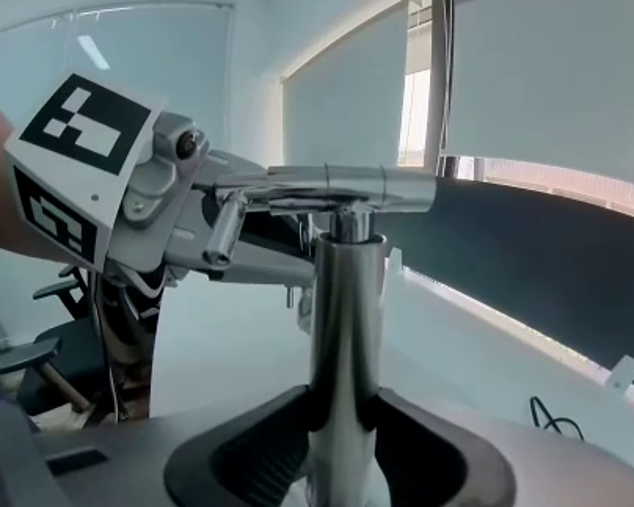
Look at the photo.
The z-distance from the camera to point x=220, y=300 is 484 mm.
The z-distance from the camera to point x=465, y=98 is 585 mm.
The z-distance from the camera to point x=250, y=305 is 466 mm.
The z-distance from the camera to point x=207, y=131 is 1574 mm.
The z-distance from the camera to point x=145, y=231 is 121 mm.
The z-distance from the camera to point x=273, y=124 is 1732 mm.
